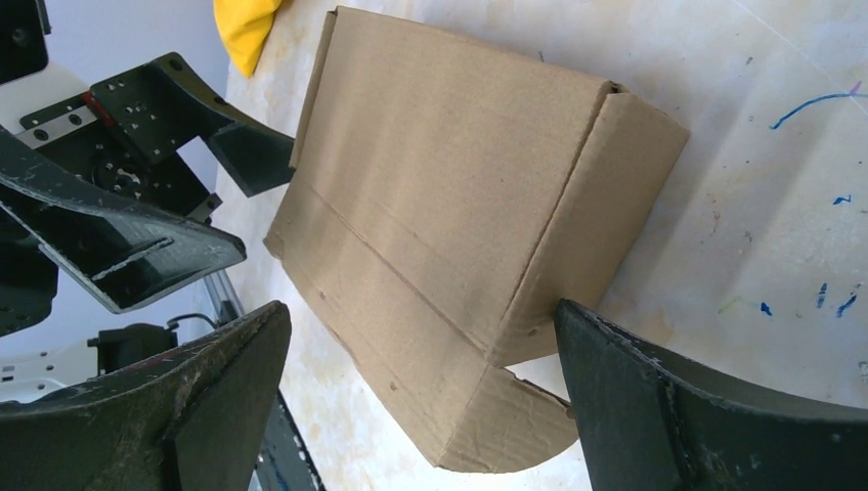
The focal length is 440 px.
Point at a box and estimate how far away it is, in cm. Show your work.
Position in the image: (483, 161)
Edge pixels: (400, 425), (514, 53)
Span in pixels = √((514 − 400)² + (425 − 53)²) = 389 px
True span ≈ 14.1 cm
Depth = focal length × true span / span in pixels = 440 × 14.1 / 389 = 15.9 cm
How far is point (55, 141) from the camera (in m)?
0.227
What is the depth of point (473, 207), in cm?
15.2
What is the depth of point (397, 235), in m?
0.182
